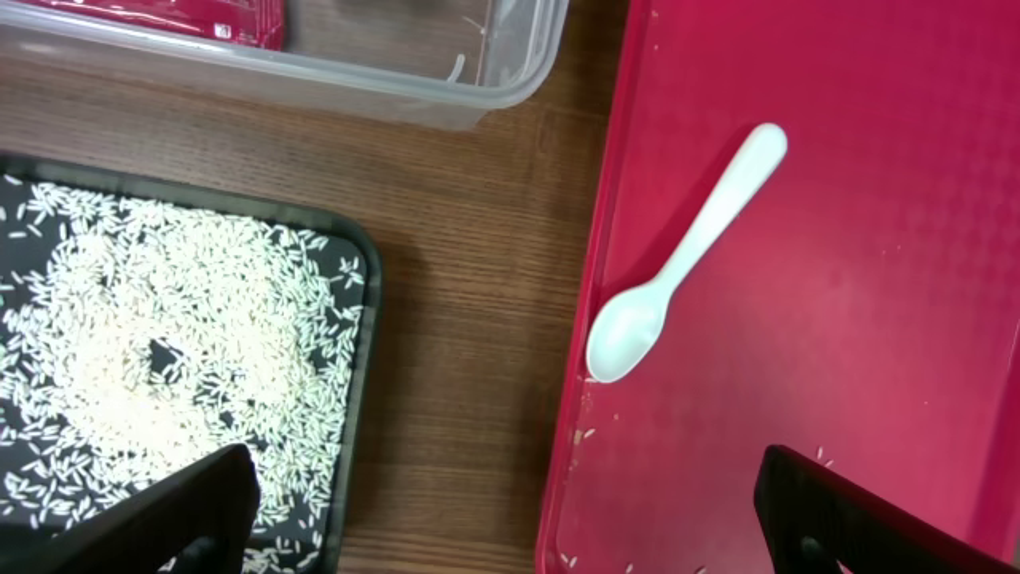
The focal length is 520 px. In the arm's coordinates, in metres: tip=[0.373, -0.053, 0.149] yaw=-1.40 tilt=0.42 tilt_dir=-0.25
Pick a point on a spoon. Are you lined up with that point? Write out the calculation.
Spoon: at (628, 324)
Going straight down, the gripper lands at: (450, 334)
Error right in the picture ≈ 0.088 m
Error up in the picture ≈ 0.005 m
Picture right, in the arm's axes = (cos(yaw), sin(yaw)) = (cos(-1.40), sin(-1.40)) = (0.170, -0.985)
Picture up, in the arm's axes = (-sin(yaw), cos(yaw)) = (0.985, 0.170)
Move = error right × picture right + error up × picture up = 0.088 × (0.170, -0.985) + 0.005 × (0.985, 0.170) = (0.020, -0.086) m
Goal = tip + move = (0.373, -0.053) + (0.020, -0.086) = (0.393, -0.139) m
Length of the move = √(0.020² + (-0.086)²) = 0.088 m
Lined up (within 0.02 m)? 0.088 ≥ 0.02, so no
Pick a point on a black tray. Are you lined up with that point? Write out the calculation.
Black tray: at (29, 168)
Going straight down, the gripper lands at: (450, 334)
Error right in the picture ≈ -0.173 m
Error up in the picture ≈ 0.073 m
Picture right, in the arm's axes = (cos(yaw), sin(yaw)) = (cos(-1.40), sin(-1.40)) = (0.170, -0.985)
Picture up, in the arm's axes = (-sin(yaw), cos(yaw)) = (0.985, 0.170)
Move = error right × picture right + error up × picture up = -0.173 × (0.170, -0.985) + 0.073 × (0.985, 0.170) = (0.042, 0.183) m
Goal = tip + move = (0.373, -0.053) + (0.042, 0.183) = (0.415, 0.130) m
Length of the move = √(0.042² + 0.183²) = 0.188 m
Lined up (within 0.02 m)? 0.188 ≥ 0.02, so no
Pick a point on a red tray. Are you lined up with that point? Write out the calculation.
Red tray: at (834, 349)
Going straight down, the gripper lands at: (450, 334)
Error right in the picture ≈ 0.217 m
Error up in the picture ≈ -0.013 m
Picture right, in the arm's axes = (cos(yaw), sin(yaw)) = (cos(-1.40), sin(-1.40)) = (0.170, -0.985)
Picture up, in the arm's axes = (-sin(yaw), cos(yaw)) = (0.985, 0.170)
Move = error right × picture right + error up × picture up = 0.217 × (0.170, -0.985) + (-0.013) × (0.985, 0.170) = (0.024, -0.216) m
Goal = tip + move = (0.373, -0.053) + (0.024, -0.216) = (0.397, -0.269) m
Length of the move = √(0.024² + (-0.216)²) = 0.217 m
Lined up (within 0.02 m)? 0.217 ≥ 0.02, so no
